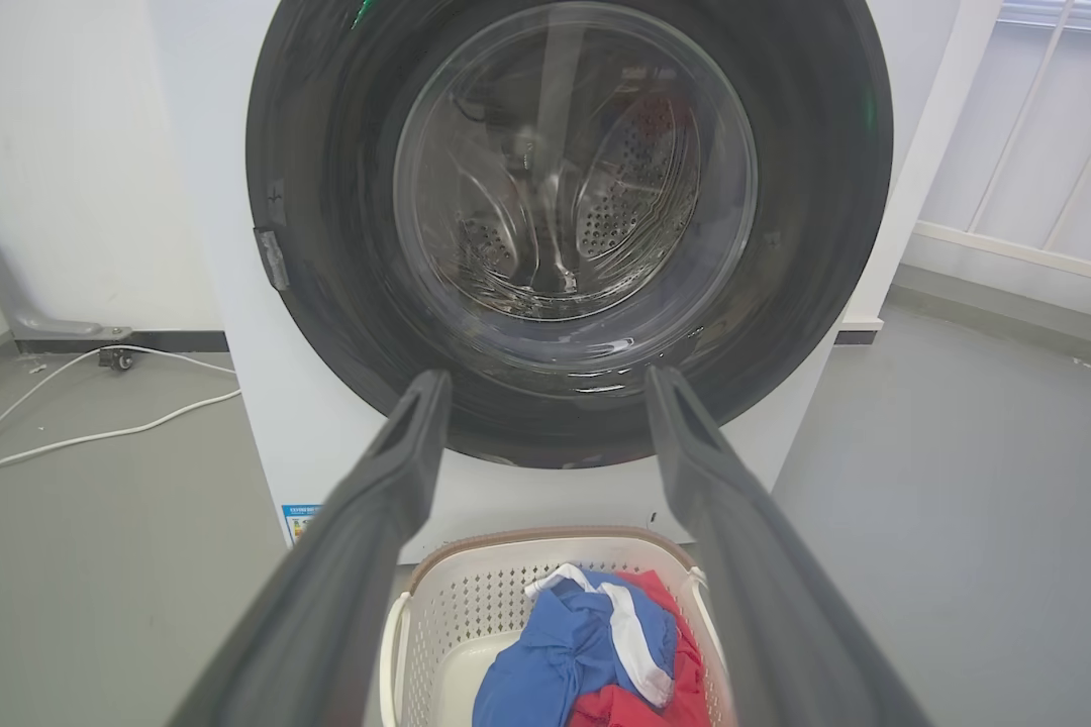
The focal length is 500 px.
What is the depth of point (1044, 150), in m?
1.464
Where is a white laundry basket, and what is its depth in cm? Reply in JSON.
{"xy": [459, 617], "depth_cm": 54.7}
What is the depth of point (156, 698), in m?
0.495
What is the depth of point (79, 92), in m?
0.780
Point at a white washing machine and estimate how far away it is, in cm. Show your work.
Position in the image: (535, 195)
Edge pixels: (214, 280), (856, 280)
Span in the image = 856 − 214 = 642 px
Physical span ≈ 54.7 cm
Depth = focal length × physical span ÷ span in the image = 500 × 54.7 ÷ 642 = 42.6 cm
